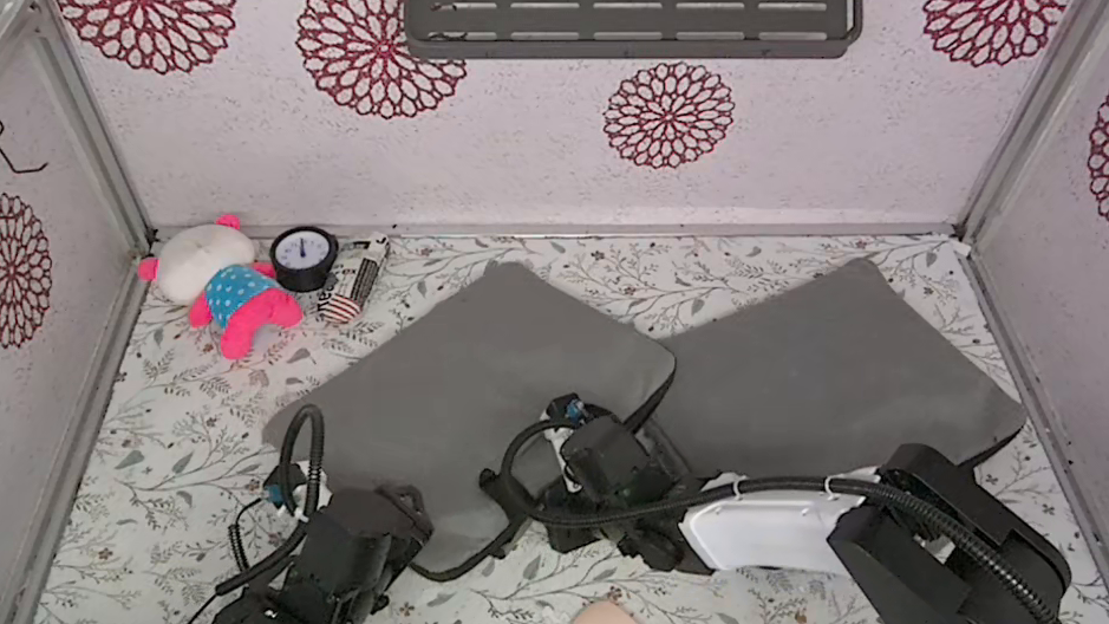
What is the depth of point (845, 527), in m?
0.53
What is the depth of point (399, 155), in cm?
117.6
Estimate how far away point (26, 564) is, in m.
0.98
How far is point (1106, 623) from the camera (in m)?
0.89
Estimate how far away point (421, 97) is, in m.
1.12
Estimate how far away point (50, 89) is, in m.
1.05
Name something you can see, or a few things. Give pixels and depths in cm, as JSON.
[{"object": "black round gauge", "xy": [304, 260], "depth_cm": 116.8}, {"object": "pink white plush toy", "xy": [217, 268], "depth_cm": 109.9}, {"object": "small striped tool", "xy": [353, 286], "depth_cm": 112.8}]
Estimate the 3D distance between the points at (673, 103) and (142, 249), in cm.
77.2
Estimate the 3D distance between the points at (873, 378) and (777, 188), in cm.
32.9
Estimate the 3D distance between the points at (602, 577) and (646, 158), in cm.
56.9
